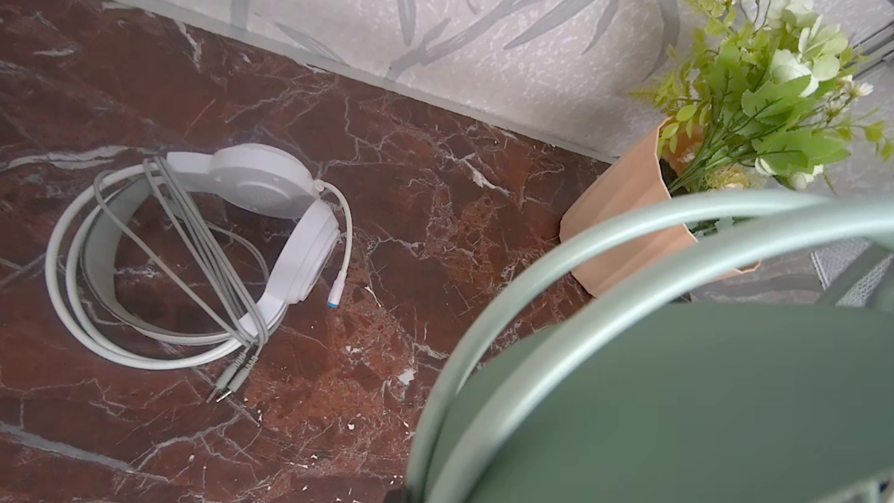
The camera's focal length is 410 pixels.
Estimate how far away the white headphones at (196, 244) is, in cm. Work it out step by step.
Actual span ≈ 17.0 cm
Edge pixels: (167, 154), (232, 352)
Apparent span = sqrt((232 - 167)^2 + (352 - 154)^2) = 208 px
Depth = focal length * actual span / apparent span = 410 * 17.0 / 208 = 33.5 cm
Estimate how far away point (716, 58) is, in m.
0.427
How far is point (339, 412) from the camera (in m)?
0.407
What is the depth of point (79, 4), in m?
0.421
